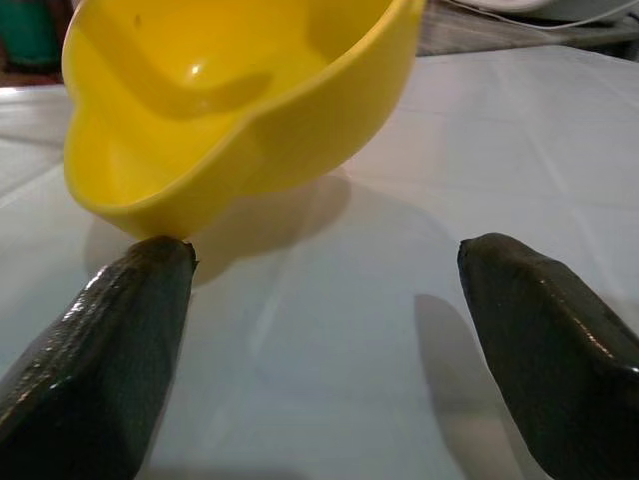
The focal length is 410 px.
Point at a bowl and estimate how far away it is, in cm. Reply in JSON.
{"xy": [230, 89], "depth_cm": 16.5}
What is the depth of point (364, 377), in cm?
9.9
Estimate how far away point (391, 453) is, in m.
0.084
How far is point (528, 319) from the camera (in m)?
0.071
